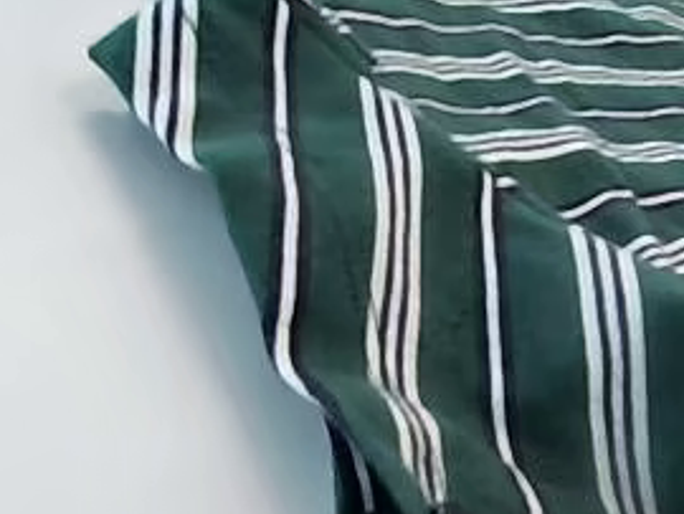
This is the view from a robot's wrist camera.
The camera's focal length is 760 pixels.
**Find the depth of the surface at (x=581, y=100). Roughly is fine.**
24 cm

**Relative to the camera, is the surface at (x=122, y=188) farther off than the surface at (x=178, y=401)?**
Yes

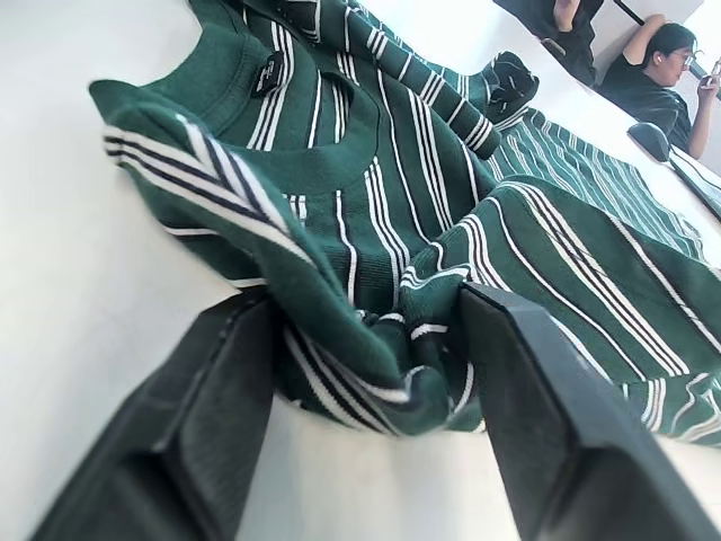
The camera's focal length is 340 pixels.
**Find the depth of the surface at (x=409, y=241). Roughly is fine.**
14 cm

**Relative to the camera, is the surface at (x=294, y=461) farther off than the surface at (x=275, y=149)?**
No

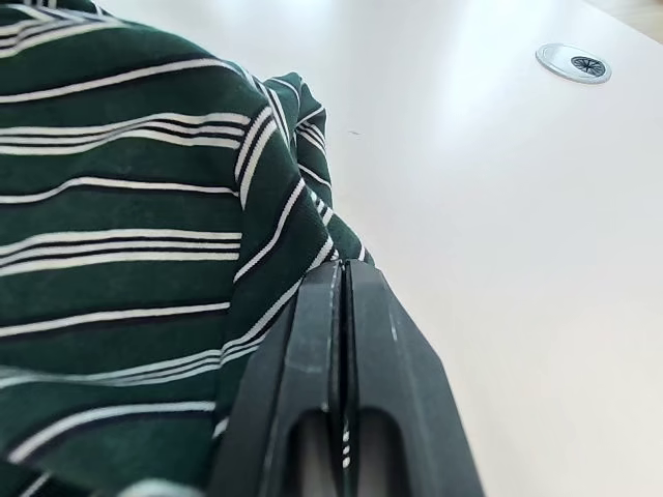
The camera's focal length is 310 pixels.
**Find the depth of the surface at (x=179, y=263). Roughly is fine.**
11 cm

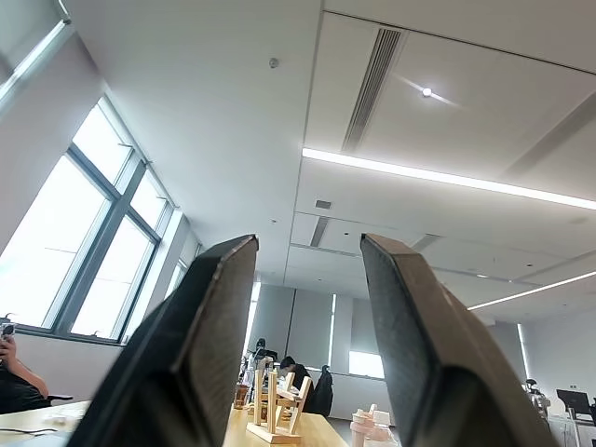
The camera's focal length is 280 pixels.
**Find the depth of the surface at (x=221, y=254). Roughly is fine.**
7 cm

